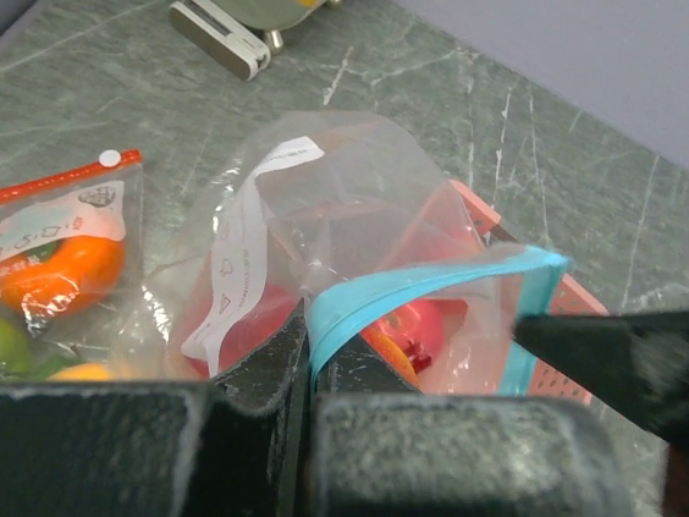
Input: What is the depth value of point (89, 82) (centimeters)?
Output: Close to 43.0 cm.
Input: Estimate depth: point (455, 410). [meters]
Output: It's 0.033 m away.
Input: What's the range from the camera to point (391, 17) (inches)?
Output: I'd estimate 24.3 in.
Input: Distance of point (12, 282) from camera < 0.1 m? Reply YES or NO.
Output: NO.
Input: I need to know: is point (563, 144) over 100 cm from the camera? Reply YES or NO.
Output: NO.
